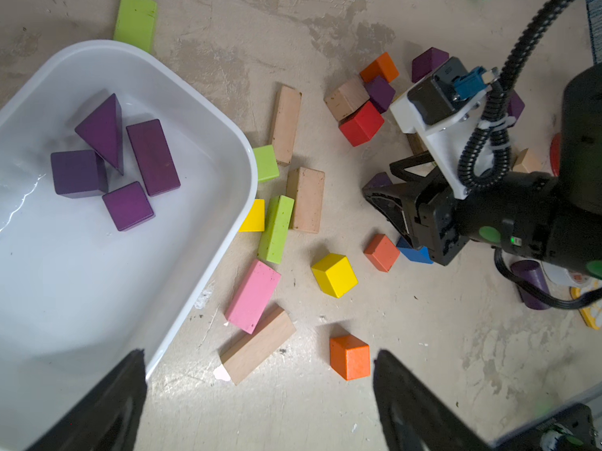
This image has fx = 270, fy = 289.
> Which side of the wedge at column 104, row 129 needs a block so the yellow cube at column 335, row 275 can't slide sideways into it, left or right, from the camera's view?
right
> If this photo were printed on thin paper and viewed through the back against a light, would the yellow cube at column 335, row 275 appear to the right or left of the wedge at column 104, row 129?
left
